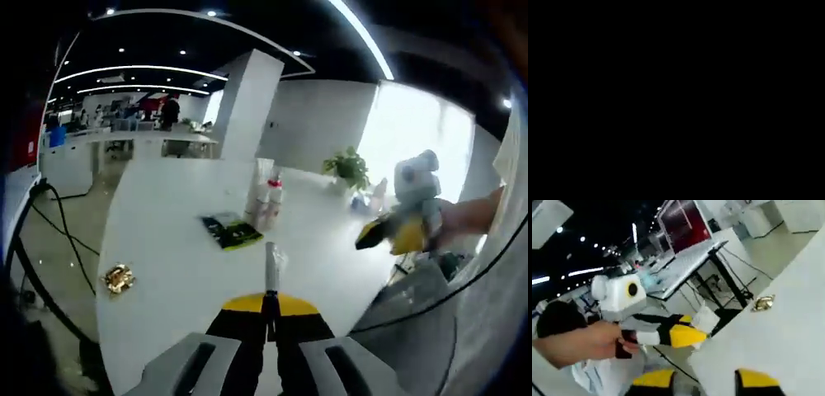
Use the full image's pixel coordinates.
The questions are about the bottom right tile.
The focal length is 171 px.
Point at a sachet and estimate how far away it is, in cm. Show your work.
Pixel: (705, 320)
Edge pixels: (697, 312), (715, 325)
Size in the image = √((715 − 697)² + (325 − 312)²) = 22 px
True size ≈ 3.0 cm
Distance from the camera = focal length × true size / size in the image = 171 × 3.0 / 22 = 23.3 cm
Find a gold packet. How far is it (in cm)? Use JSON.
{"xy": [761, 302], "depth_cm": 46.2}
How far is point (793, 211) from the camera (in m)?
2.37
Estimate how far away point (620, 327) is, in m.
0.23
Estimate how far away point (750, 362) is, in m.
0.32
